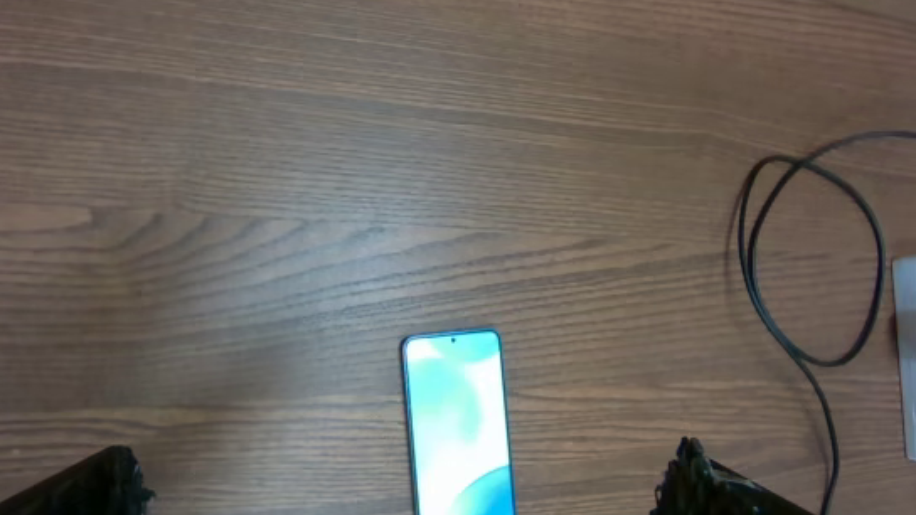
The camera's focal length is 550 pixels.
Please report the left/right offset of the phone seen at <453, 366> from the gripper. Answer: right 31 mm
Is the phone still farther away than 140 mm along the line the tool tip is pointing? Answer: yes
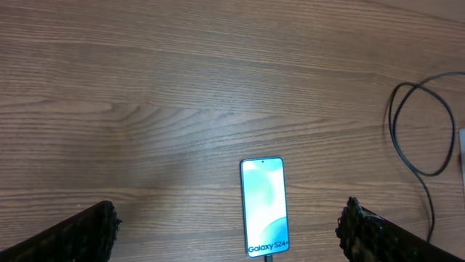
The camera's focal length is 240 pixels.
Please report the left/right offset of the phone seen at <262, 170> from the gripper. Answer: right 50 mm
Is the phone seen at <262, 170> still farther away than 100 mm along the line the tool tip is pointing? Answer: yes
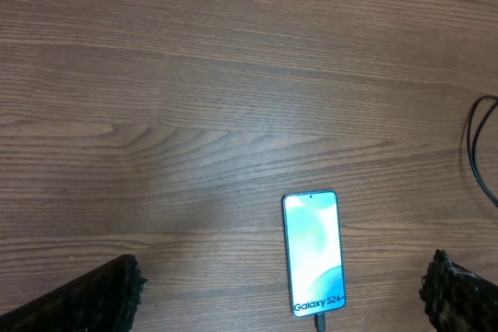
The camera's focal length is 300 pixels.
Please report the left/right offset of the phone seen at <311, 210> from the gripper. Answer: right 31 mm
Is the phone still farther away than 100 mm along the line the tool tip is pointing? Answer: yes
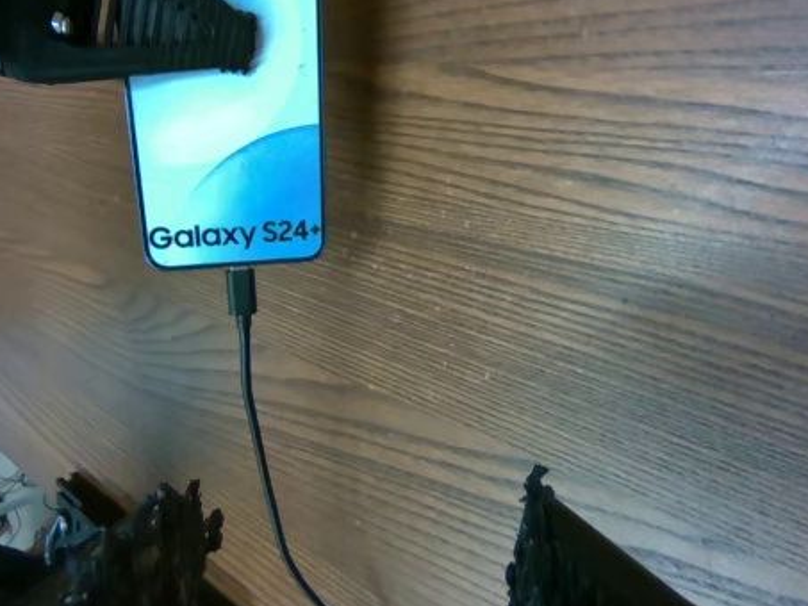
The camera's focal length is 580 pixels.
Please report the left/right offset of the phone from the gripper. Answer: left 57 mm
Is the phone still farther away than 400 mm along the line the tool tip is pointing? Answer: no
